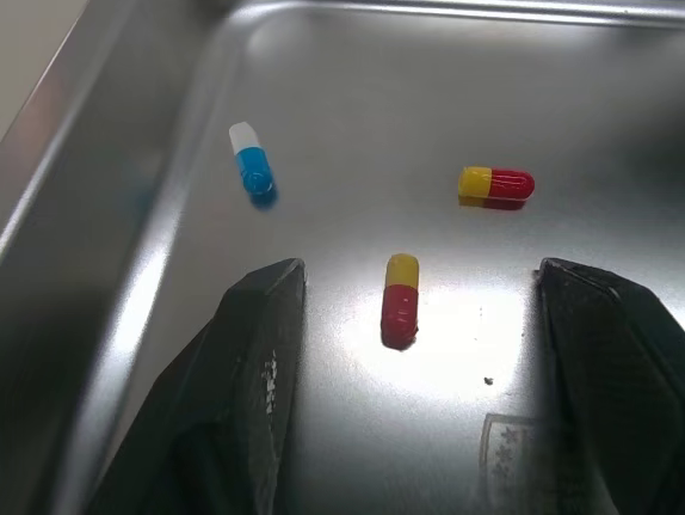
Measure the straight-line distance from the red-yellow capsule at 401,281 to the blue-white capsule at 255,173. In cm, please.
4.3 cm
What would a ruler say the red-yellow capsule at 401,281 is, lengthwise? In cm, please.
1.9 cm
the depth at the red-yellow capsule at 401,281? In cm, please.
9.7 cm
